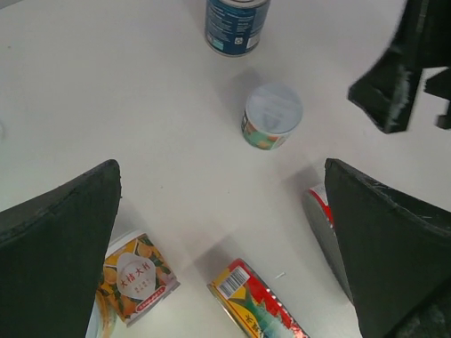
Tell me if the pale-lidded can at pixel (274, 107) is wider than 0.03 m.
Yes.
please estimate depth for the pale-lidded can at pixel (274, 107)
0.409 m.
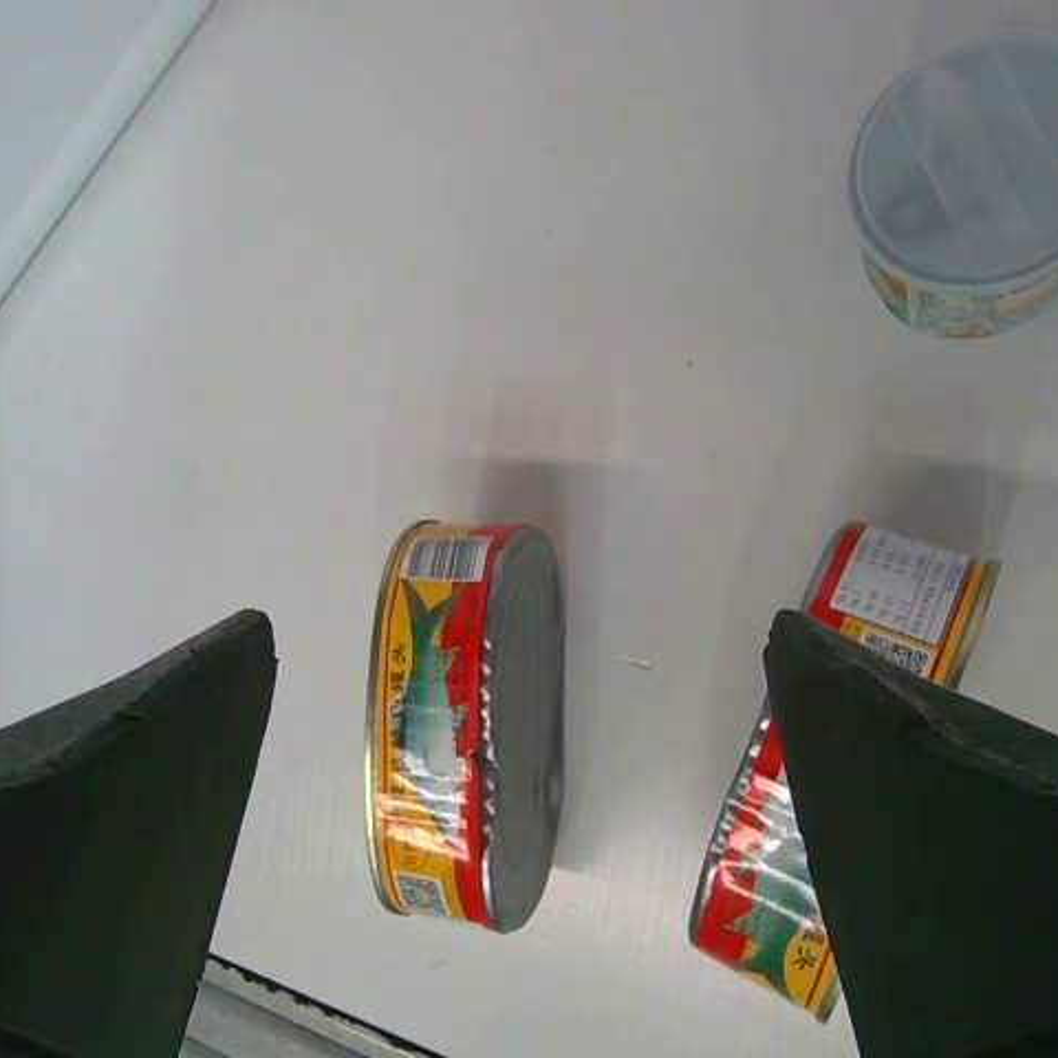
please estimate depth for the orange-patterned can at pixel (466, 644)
0.281 m.
